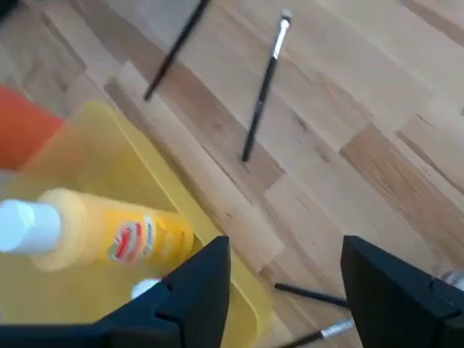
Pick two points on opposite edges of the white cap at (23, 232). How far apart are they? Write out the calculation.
Real size ≈ 2.8 cm
Edge pixels: (22, 254), (26, 201)
Size in the image = √((26 - 22)² + (254 - 201)²) = 53 px
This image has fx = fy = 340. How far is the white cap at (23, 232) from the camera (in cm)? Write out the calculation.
Distance from the camera = focal length × real size / size in the image = 340 × 2.8 / 53 = 18.0 cm
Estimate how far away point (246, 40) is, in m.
0.35
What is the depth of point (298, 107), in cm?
32.1
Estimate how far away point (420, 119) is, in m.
0.29
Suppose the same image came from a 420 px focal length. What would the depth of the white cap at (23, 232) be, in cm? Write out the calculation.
Distance from the camera = focal length × real size / size in the image = 420 × 2.8 / 53 = 22.2 cm
